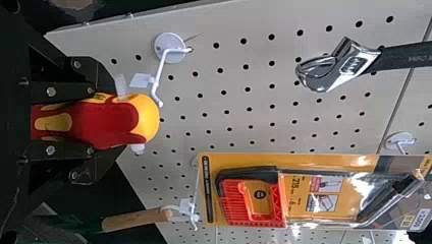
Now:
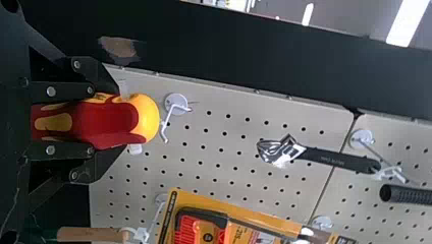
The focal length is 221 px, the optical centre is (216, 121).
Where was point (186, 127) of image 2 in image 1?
[195, 74]
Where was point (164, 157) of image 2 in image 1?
[182, 117]
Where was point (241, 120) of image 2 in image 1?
[264, 41]
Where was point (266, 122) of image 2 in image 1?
[299, 32]
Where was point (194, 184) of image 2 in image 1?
[227, 138]
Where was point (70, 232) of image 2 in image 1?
[114, 222]
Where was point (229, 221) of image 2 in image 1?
[280, 173]
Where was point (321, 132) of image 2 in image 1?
[389, 20]
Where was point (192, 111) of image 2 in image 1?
[193, 50]
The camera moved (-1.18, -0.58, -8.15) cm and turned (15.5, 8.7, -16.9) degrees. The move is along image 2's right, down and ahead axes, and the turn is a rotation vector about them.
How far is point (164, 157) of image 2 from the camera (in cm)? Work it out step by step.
Match in image 1: (182, 117)
Lens distortion: small
With the camera's turn undone = (182, 117) rotated by (-15.5, -8.7, 16.9) degrees = (139, 162)
Disparity in x = 139 - 164 = -25 px
Pixels from centre = 139 - 216 = -77 px
Depth = (focal length * move right - pixels from centre * move ahead) / disparity = (221 * (-1.18) - (-77) * (-8.15)) / (-25) = (-260.78 - 627.55) / (-25) = -888.33 / (-25) = 35.5 cm
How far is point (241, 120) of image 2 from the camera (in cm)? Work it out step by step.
Match in image 1: (264, 41)
Lens distortion: small
With the camera's turn undone = (264, 41) rotated by (-15.5, -8.7, 16.9) degrees = (240, 116)
Disparity in y = 116 - 120 = -4 px, too small to triangulate
Depth by eye: about 33.1 cm
